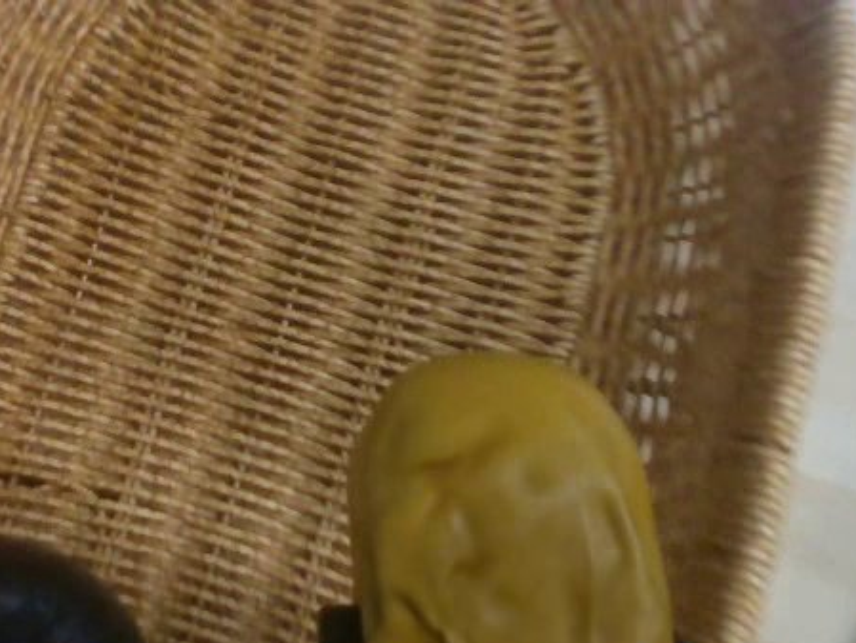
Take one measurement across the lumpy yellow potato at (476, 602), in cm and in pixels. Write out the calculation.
Real size ≈ 4.1 cm
Edge pixels: (361, 609), (670, 592)
Size in pixels = √((670 − 361)² + (609 − 592)²) = 309 px
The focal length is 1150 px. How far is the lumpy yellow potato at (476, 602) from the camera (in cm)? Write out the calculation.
Depth = focal length × real size / size in pixels = 1150 × 4.1 / 309 = 15.3 cm
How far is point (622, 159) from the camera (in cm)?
32.4
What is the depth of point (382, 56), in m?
0.340
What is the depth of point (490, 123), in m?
0.333
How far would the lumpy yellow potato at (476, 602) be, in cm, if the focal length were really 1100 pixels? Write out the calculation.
Depth = focal length × real size / size in pixels = 1100 × 4.1 / 309 = 14.6 cm
